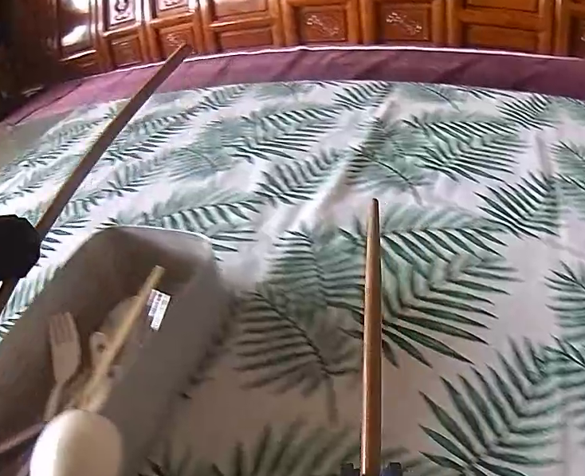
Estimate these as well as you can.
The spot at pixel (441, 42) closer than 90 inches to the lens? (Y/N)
Y

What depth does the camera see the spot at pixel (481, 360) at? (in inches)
10.4

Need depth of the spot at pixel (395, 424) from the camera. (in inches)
9.5

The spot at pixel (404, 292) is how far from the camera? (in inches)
12.6

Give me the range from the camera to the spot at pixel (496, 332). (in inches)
10.9

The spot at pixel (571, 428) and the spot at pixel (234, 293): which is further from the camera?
spot at pixel (234, 293)

